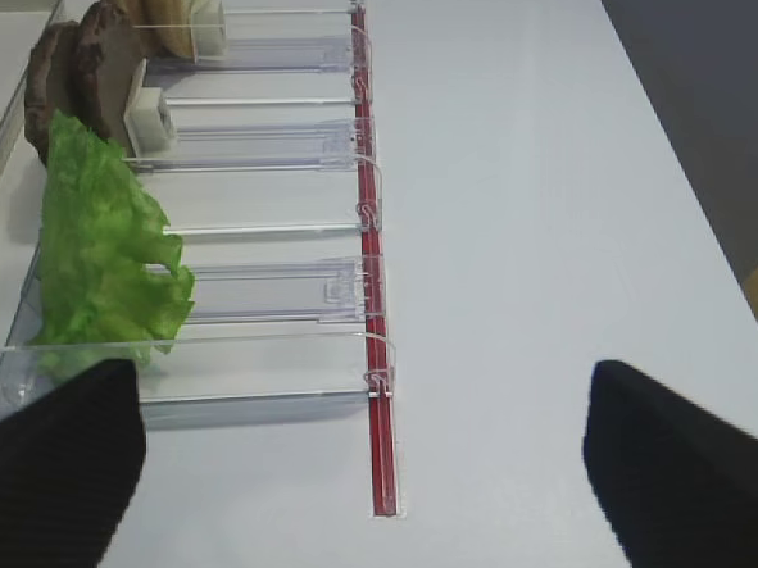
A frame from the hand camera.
> In the wrist image, what vertical offset does the red strip @ (384, 476) have from the end effector's pointing axis? No need to be exact.
Should be 0.12 m down.
> The lettuce @ (101, 230): nearer than 0.092 m to the end effector's fingertips?
Nope.
> Tell me how much farther the gripper must advance to line up with the red strip @ (384, 476). No need to be exact.
0.13 m from the fingertips.
